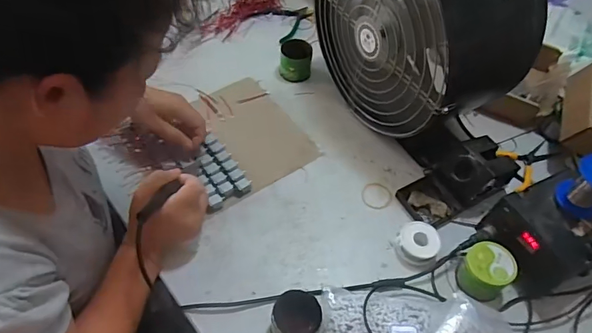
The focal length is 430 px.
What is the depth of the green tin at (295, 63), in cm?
76.1
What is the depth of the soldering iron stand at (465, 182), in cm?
62.0
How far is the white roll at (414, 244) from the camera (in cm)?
57.7
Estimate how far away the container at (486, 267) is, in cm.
54.4
